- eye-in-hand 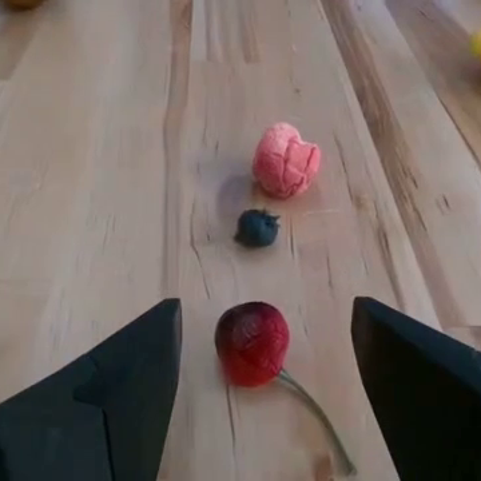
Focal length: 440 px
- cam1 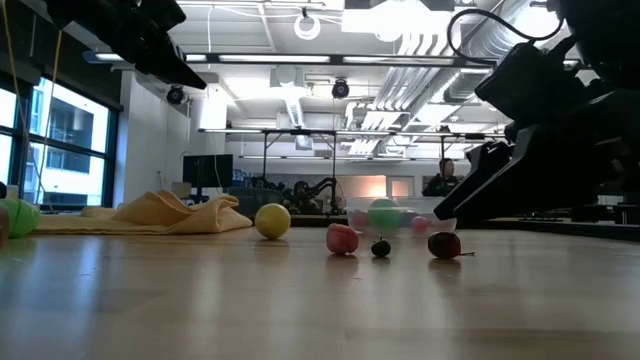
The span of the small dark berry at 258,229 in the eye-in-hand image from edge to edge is 1.6 cm.
